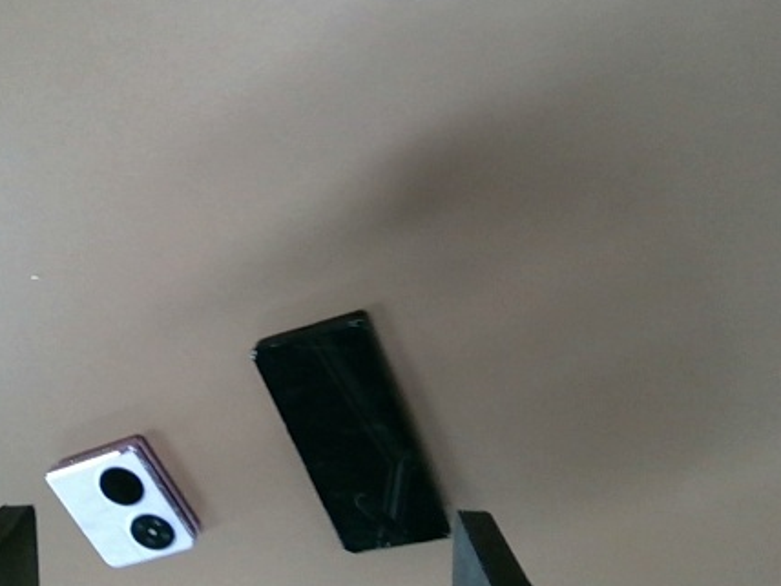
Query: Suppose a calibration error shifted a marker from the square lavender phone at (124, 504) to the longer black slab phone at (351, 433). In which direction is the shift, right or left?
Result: Right
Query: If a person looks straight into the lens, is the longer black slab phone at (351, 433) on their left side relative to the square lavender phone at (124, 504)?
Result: Yes
